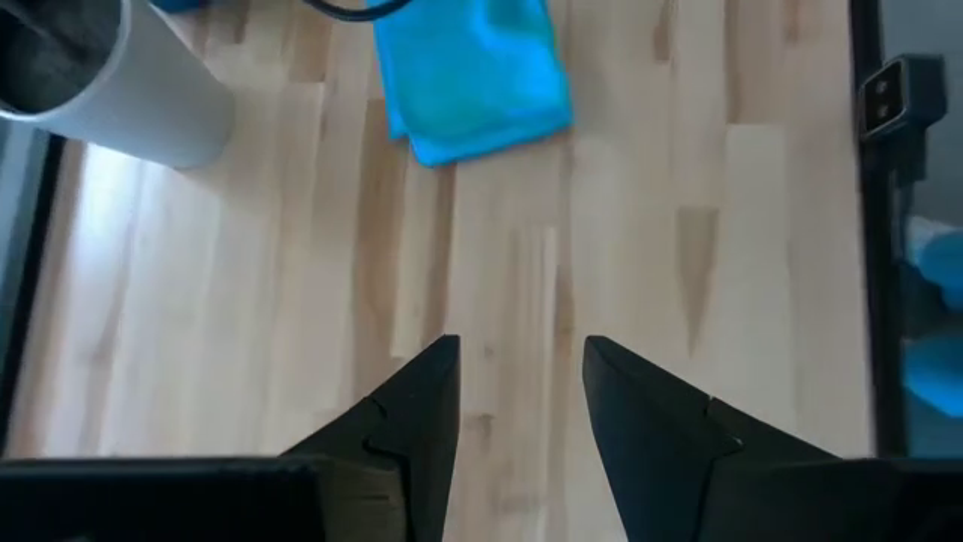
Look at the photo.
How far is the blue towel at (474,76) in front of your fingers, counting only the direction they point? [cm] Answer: 34.1
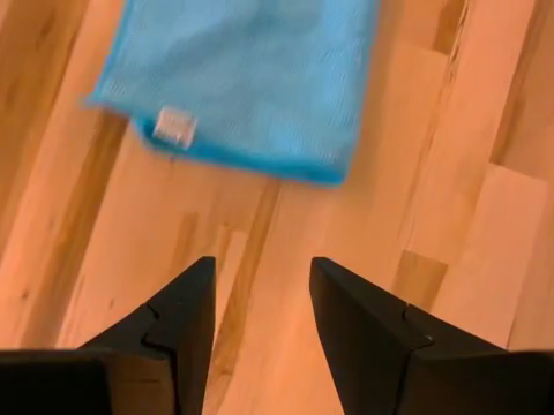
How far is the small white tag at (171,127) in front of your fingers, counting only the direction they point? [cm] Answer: 12.9
